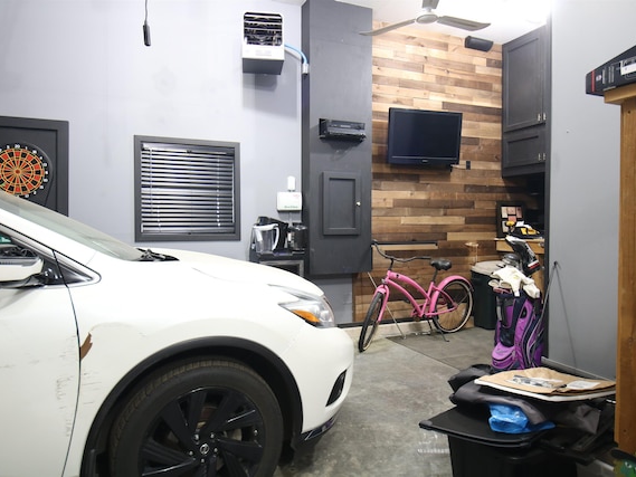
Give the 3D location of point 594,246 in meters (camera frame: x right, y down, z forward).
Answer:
(1.36, 0.04, 2.02)

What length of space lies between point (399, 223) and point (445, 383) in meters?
2.07

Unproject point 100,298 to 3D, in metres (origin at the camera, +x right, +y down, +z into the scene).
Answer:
(-0.69, 0.19, 1.29)

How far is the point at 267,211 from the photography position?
161 inches

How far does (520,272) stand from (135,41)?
3676mm

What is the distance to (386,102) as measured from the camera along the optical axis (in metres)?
4.55

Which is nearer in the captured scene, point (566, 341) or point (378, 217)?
point (566, 341)

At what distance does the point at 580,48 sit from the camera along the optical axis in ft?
6.80

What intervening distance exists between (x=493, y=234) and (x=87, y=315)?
16.1 feet

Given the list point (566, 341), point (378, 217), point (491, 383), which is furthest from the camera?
point (378, 217)

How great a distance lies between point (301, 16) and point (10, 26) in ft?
8.30

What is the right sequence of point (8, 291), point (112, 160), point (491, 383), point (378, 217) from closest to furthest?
point (8, 291) < point (491, 383) < point (112, 160) < point (378, 217)

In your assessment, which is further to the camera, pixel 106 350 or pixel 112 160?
pixel 112 160

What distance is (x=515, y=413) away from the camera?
1.54m

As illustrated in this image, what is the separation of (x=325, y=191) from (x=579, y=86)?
2340mm

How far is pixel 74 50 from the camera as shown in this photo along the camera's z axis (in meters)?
3.48

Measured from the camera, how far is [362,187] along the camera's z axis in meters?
4.21

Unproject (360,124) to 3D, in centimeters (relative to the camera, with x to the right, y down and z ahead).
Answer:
(42, -114, 408)

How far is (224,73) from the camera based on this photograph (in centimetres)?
390

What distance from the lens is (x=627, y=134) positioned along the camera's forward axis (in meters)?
1.38

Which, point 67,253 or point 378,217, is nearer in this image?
point 67,253

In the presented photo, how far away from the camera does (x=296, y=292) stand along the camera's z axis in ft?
5.66

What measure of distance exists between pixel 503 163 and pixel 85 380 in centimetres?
515
